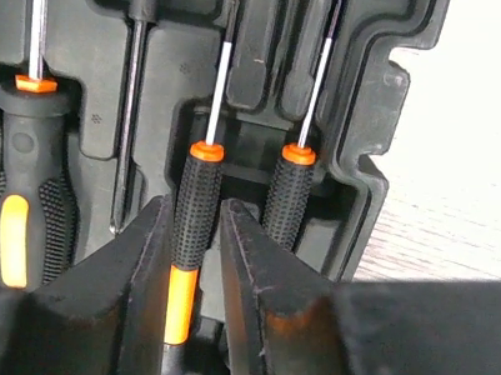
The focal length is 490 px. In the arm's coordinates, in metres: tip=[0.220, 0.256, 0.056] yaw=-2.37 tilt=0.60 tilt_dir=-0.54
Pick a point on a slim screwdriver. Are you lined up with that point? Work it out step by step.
Slim screwdriver: at (194, 199)
Spot straight below the gripper: (204, 186)
Gap right in the picture ≈ -0.003 m
Gap up in the picture ≈ -0.005 m
Picture right, in the arm's axes = (cos(yaw), sin(yaw)) = (cos(-2.37), sin(-2.37)) = (-0.717, -0.697)
Picture up, in the arm's axes = (-sin(yaw), cos(yaw)) = (0.697, -0.717)
Move = gap right · picture right + gap up · picture up = -0.003 · (-0.717, -0.697) + (-0.005) · (0.697, -0.717) = (-0.001, 0.006) m
Goal = tip + move = (0.220, 0.256) + (-0.001, 0.006) = (0.219, 0.262) m
Distance to move = √((-0.001)² + 0.006²) = 0.006 m
Lined up (within 0.02 m)? 0.006 < 0.02, so yes
